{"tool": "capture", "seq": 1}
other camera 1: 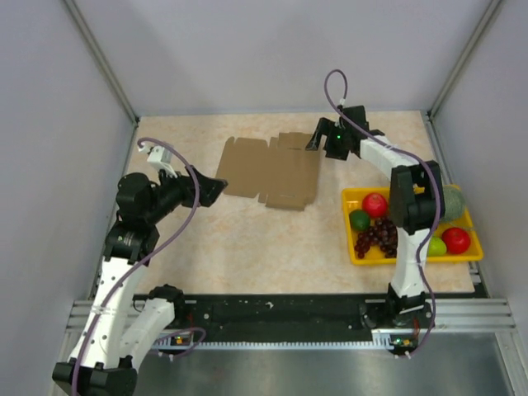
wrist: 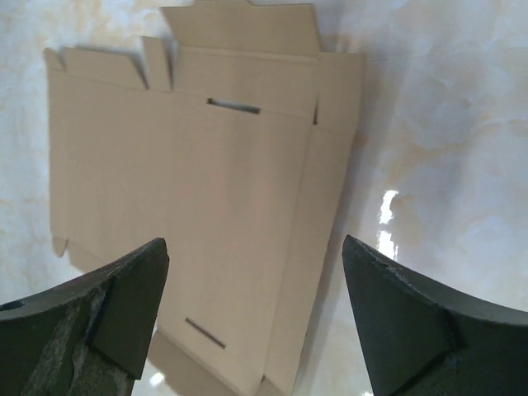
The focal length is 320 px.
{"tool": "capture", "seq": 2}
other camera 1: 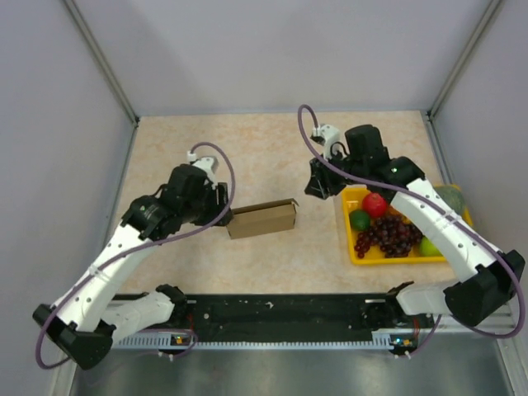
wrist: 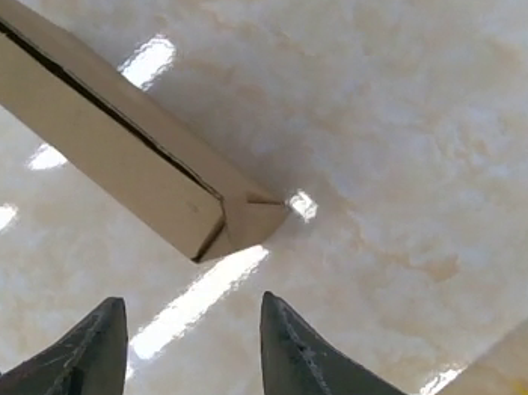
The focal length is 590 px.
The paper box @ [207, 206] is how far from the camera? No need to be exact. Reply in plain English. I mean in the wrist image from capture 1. Looks like 26cm.
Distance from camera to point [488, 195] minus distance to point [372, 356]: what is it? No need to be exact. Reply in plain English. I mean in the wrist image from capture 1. Around 5cm, I think.
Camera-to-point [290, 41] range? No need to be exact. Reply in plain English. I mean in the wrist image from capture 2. Maybe 39cm.
